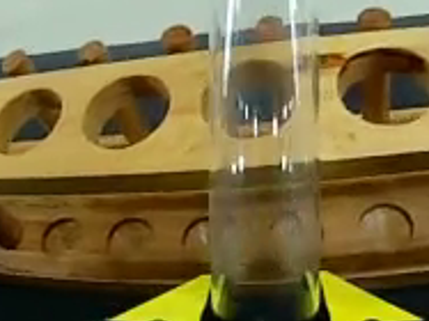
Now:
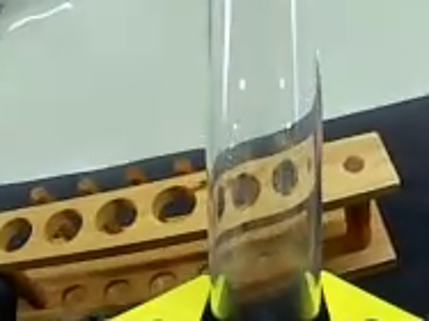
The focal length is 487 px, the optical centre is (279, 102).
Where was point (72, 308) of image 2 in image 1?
[57, 256]
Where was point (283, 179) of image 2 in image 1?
moved
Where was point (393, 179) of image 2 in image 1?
out of view
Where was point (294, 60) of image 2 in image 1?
moved
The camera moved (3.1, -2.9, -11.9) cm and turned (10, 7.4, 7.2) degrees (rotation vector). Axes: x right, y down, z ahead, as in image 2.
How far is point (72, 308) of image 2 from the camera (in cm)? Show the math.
In image 1: (57, 256)
Lens distortion: too large to triangulate
Depth ≈ 25.8 cm
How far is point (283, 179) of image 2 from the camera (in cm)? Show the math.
In image 1: it moved, so can't triangulate
Depth ≈ 9.5 cm
